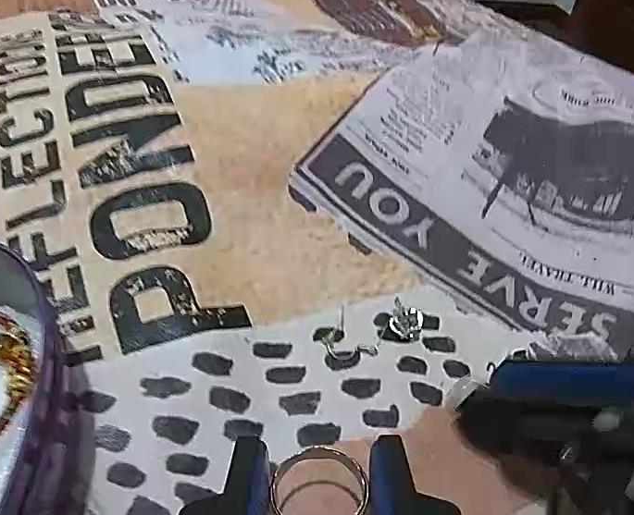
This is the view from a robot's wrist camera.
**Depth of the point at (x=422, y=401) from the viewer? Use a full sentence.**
Looking through the camera, the point at (x=422, y=401) is about 166 mm away.

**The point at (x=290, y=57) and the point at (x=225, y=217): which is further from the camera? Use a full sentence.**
Of the point at (x=290, y=57) and the point at (x=225, y=217), the one sitting further away is the point at (x=290, y=57).

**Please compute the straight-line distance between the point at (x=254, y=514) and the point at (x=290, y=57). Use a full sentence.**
Measured point to point, the point at (x=254, y=514) and the point at (x=290, y=57) are 222 mm apart.

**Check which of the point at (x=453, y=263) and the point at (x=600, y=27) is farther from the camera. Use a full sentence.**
Between the point at (x=600, y=27) and the point at (x=453, y=263), the one that lies farther from the camera is the point at (x=600, y=27).

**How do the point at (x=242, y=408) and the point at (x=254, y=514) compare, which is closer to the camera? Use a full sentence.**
Of the point at (x=242, y=408) and the point at (x=254, y=514), the one in front from the camera's view is the point at (x=254, y=514).

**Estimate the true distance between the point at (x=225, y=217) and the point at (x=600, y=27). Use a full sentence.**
Taking depth into account, the point at (x=225, y=217) and the point at (x=600, y=27) are 2144 mm apart.

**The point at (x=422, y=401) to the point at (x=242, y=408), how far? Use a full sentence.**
Between the point at (x=422, y=401) and the point at (x=242, y=408), the distance is 54 mm.

